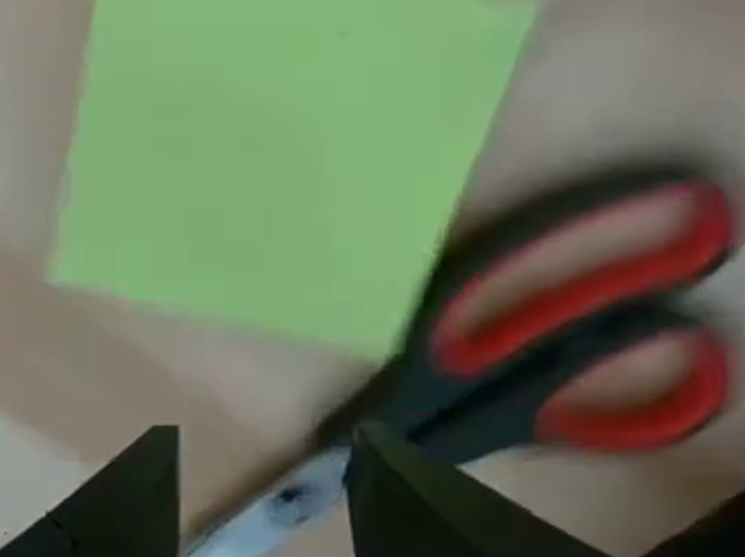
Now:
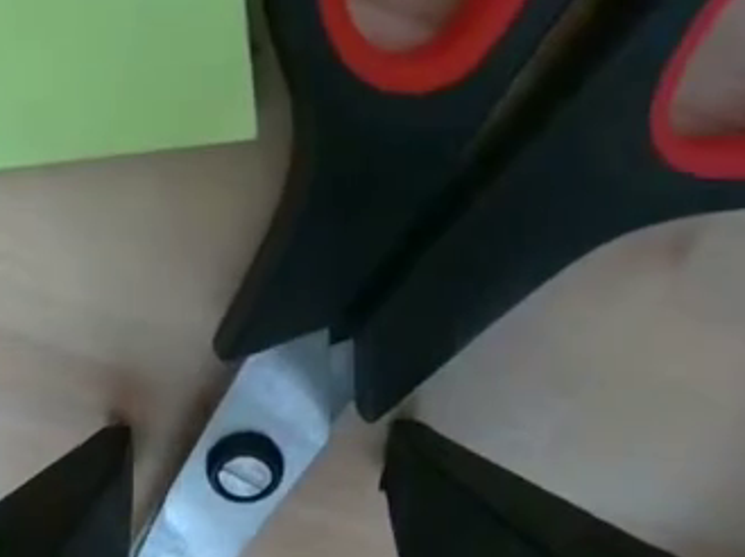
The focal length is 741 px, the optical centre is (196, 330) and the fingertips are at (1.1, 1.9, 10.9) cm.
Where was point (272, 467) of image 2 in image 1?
[301, 512]
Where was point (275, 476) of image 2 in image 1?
[302, 516]
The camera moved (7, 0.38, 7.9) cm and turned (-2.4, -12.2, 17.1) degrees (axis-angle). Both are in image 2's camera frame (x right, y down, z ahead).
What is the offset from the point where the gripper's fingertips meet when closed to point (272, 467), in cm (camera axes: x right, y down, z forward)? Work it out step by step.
Match in image 1: (301, 512)
Lens distortion: small
Corrected for the turn = (301, 512) rotated by (2.4, 12.2, -17.1) degrees = (514, 425)
Disparity in x = 514 − 272 = 242 px
Pixels from centre = 514 − 196 = 318 px
Depth = (focal length × move right − pixels from centre × move ahead) ÷ disparity = (741 × 7 − 318 × 7.9) ÷ 242 = (5187 − 2512.2) ÷ 242 = 2674.8 ÷ 242 = 11.1 cm
Right of the camera = (x − centre x) × depth ÷ focal length = (272 − 196) × 11.1 ÷ 741 = 1.1 cm
Down from the camera = (y − centre y) × depth ÷ focal length = (467 − 330) × 11.1 ÷ 741 = 2.1 cm
From the fingertips = (right, down, depth) − fingertips = (1.1, 2.1, 11.1) − (1.1, 1.9, 10.9) = (0.0, 0.2, 0.2) cm
Between the fingers? yes
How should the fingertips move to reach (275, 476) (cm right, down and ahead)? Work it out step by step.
Match in image 1: (302, 516)
Lens distortion: small
Corrected for the turn = (302, 516) rotated by (2.4, 12.2, -17.1) degrees = (516, 429)
Disparity in x = 516 − 275 = 241 px
Pixels from centre = 516 − 196 = 320 px
Depth = (focal length × move right − pixels from centre × move ahead) ÷ disparity = (741 × 7 − 320 × 7.9) ÷ 241 = (5187 − 2528) ÷ 241 = 2659 ÷ 241 = 11.0 cm
Right of the camera = (x − centre x) × depth ÷ focal length = (275 − 196) × 11.0 ÷ 741 = 1.2 cm
Down from the camera = (y − centre y) × depth ÷ focal length = (476 − 330) × 11.0 ÷ 741 = 2.2 cm
From the fingertips = (right, down, depth) − fingertips = (1.2, 2.2, 11.0) − (1.1, 1.9, 10.9) = (0.1, 0.3, 0.1) cm
Between the fingers? yes
